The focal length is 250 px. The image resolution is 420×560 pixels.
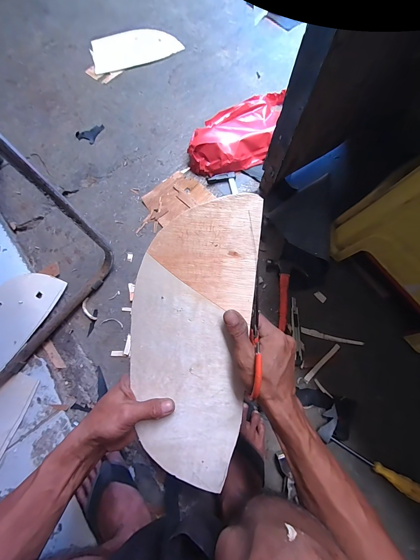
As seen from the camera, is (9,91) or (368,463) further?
(9,91)

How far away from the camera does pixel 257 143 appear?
0.666 meters

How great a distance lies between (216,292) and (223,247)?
56 millimetres

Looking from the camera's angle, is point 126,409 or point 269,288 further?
point 269,288

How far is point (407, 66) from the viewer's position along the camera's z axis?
0.653 meters

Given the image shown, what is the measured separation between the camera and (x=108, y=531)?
435 mm

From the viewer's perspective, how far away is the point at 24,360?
56.2 centimetres

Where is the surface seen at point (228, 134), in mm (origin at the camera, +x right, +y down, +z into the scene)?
(46, -374, 649)

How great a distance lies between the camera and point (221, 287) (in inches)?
12.32

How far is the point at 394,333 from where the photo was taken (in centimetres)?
57.6

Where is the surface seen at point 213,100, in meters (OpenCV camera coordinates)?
(0.010, -0.528, 0.740)

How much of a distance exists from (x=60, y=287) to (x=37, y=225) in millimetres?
194

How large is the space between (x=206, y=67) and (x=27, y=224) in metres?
0.701

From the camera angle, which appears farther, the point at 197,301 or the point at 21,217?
the point at 21,217

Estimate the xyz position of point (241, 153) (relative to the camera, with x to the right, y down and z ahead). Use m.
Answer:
(0.083, -0.332, 0.661)

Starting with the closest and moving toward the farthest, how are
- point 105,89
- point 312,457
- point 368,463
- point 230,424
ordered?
point 312,457
point 230,424
point 368,463
point 105,89

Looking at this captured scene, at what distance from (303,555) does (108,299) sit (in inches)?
22.24

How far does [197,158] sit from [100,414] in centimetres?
60.3

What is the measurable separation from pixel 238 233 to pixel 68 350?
518mm

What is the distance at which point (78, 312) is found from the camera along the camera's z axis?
61.3 cm

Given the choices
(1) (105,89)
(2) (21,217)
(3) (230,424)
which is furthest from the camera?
(1) (105,89)

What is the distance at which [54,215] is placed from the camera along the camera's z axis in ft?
2.204

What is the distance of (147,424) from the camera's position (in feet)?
1.193
